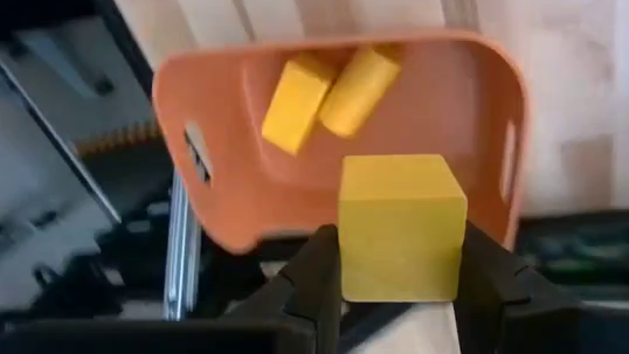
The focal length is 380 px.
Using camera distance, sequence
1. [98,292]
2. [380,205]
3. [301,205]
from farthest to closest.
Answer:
[98,292]
[301,205]
[380,205]

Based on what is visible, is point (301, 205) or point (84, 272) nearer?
point (301, 205)

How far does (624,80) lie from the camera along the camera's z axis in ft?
0.664

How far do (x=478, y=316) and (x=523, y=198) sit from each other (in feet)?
0.746

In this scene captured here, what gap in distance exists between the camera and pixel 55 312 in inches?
19.04

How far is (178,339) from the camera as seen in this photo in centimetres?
3.6

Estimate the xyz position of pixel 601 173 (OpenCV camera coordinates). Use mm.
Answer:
(188, -2, 233)

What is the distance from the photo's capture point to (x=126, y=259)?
46.7cm

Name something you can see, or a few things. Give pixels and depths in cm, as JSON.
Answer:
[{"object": "orange bin", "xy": [476, 119], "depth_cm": 24.3}, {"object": "yellow block", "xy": [402, 228], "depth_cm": 8.3}]

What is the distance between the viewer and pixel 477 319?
69mm

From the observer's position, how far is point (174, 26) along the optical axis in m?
0.292

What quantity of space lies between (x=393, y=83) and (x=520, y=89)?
0.106 metres

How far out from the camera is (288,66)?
243 millimetres

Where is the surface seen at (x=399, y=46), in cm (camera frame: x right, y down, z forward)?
(5.4, -8.3, 23.8)

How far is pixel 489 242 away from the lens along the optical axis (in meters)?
0.084

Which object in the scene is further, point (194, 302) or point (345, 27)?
point (194, 302)

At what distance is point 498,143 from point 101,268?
0.473 m

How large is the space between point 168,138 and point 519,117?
0.200 m
